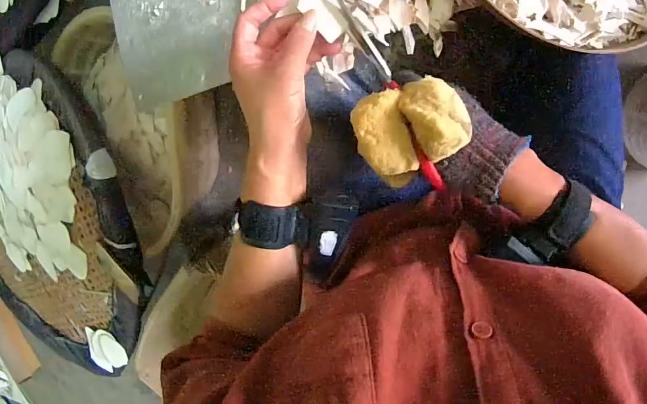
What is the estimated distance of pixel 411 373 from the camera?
0.699 ft

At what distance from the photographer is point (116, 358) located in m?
0.933

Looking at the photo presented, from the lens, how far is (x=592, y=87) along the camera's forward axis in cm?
32.6

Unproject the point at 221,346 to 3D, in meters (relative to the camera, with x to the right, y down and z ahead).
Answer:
(-0.082, 0.117, 0.304)

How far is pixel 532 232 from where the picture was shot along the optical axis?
312 millimetres

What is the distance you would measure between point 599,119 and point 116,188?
2.891ft

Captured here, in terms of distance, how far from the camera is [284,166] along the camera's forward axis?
1.003 feet

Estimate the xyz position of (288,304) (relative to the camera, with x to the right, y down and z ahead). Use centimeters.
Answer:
(-3.1, 8.9, 34.2)

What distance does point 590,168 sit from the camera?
334 mm

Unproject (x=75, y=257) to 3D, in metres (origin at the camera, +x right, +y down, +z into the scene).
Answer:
(-0.612, 0.166, 0.866)

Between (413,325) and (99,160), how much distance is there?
0.783 m

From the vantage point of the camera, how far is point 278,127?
0.294 metres

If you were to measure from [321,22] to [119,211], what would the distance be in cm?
72.8

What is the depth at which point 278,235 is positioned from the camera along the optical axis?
1.038 feet

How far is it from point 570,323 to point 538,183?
11.6cm

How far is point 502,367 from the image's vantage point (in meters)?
0.194
